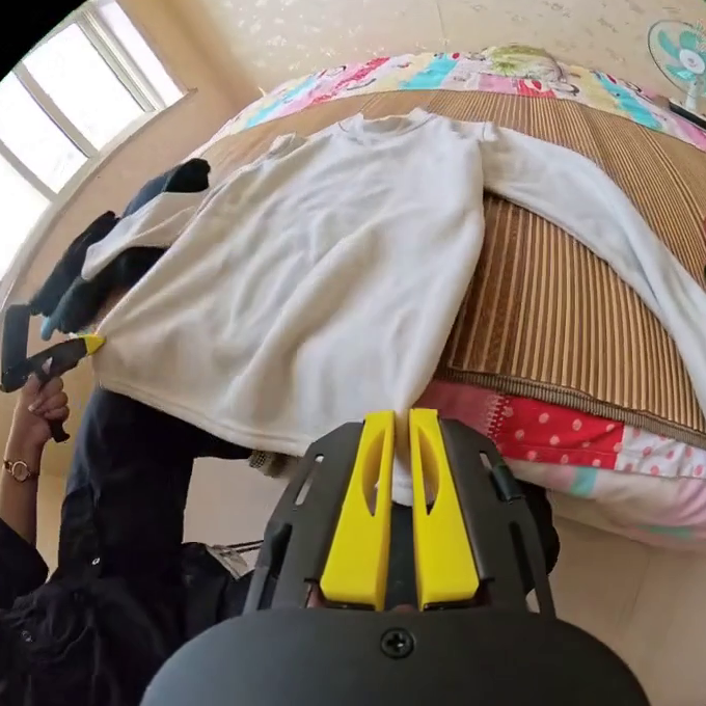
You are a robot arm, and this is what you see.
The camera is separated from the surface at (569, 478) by 0.19 meters.
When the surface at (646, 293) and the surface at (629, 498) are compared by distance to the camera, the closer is the surface at (629, 498).
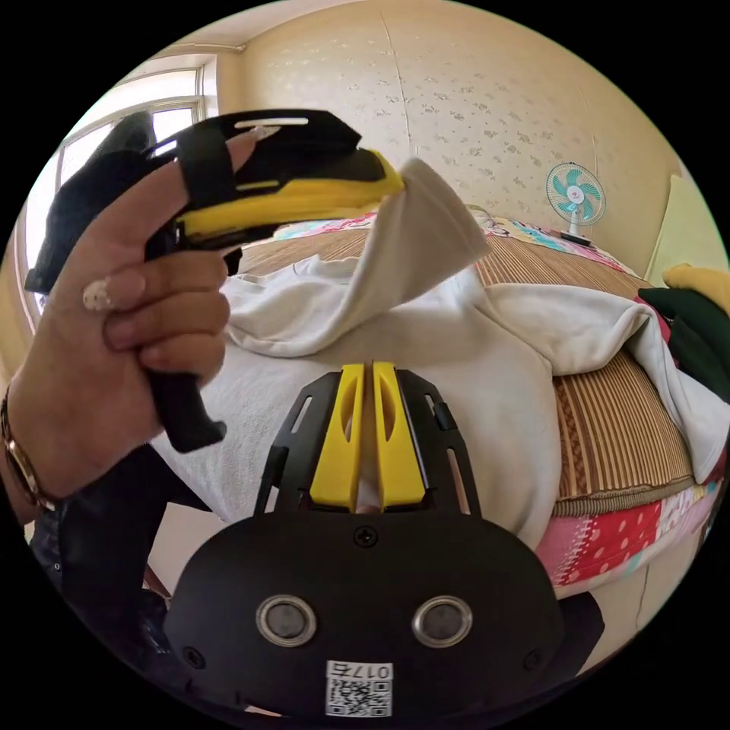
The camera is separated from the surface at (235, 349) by 0.21 meters.
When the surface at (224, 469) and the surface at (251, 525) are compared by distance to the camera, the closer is the surface at (251, 525).
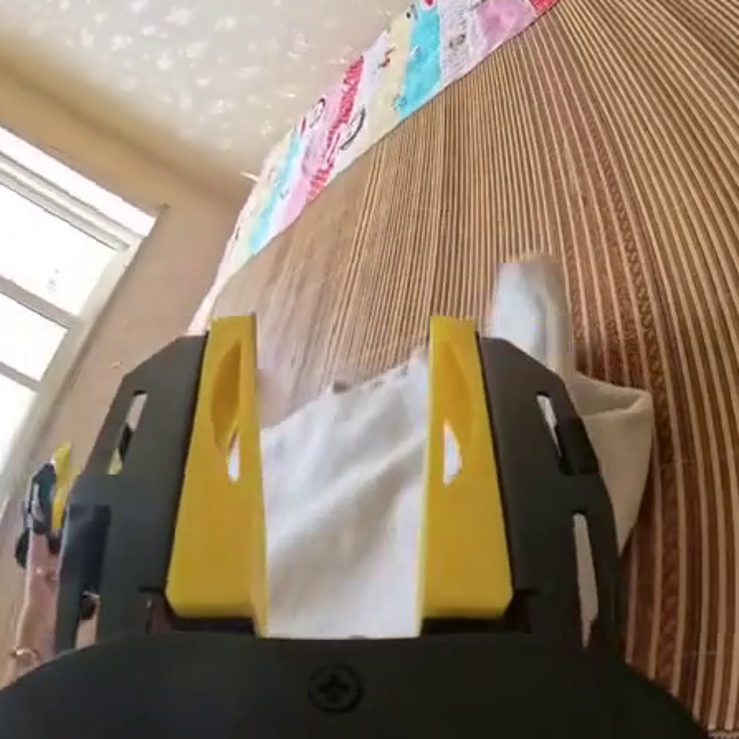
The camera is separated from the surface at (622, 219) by 0.35 meters.
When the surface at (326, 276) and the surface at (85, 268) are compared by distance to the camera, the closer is the surface at (326, 276).
